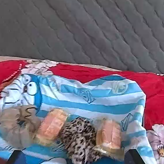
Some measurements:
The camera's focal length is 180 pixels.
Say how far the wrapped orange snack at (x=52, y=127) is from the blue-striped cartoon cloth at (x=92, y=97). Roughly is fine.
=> ~0.12 metres
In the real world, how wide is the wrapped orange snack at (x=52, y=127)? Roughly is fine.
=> I'd estimate 0.04 metres.
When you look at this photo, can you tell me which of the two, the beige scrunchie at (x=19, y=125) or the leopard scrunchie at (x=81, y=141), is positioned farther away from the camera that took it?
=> My answer is the beige scrunchie.
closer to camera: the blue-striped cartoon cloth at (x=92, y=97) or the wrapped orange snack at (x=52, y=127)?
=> The wrapped orange snack is the nearer one.
